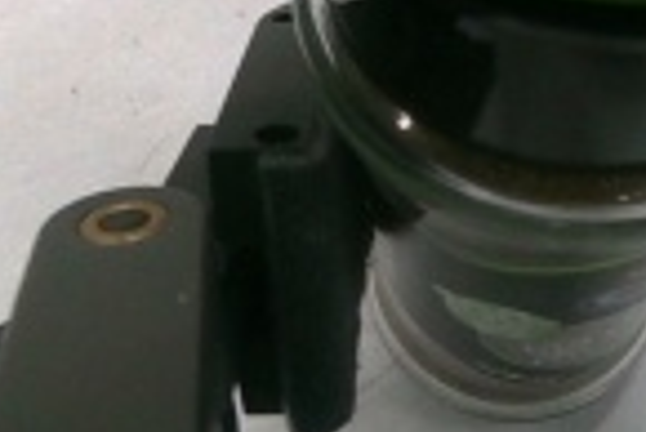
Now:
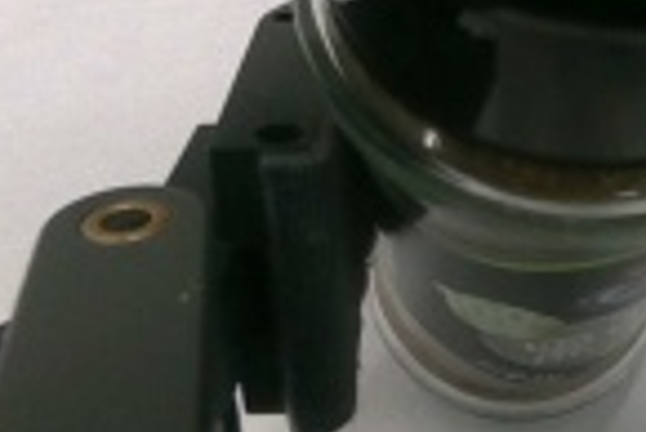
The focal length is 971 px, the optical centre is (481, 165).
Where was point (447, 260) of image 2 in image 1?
on the gripper
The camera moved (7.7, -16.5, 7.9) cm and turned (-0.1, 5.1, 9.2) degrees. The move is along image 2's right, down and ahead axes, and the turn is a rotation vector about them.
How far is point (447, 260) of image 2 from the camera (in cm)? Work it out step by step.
Same point in image 1: it moves with the camera, so can't triangulate
Depth by eye: about 7.6 cm
